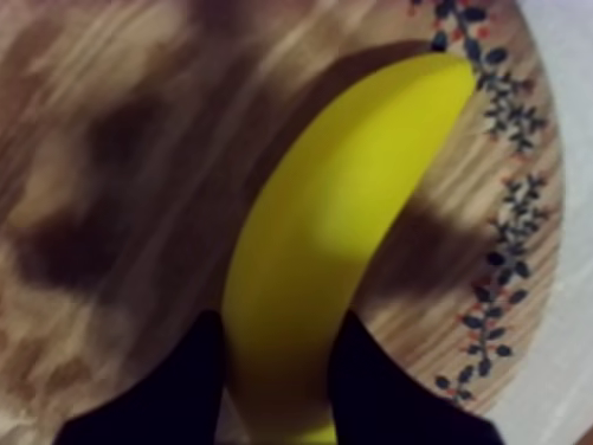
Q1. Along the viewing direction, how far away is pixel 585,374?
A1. 18.2cm.

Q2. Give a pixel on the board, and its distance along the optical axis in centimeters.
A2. 50,178, 12.9cm

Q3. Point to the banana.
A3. 340,201

